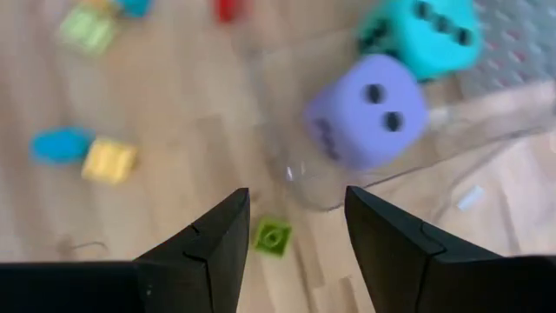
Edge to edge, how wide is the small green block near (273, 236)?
About 1.2 inches across.
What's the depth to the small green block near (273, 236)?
It's roughly 10.8 inches from the lens.
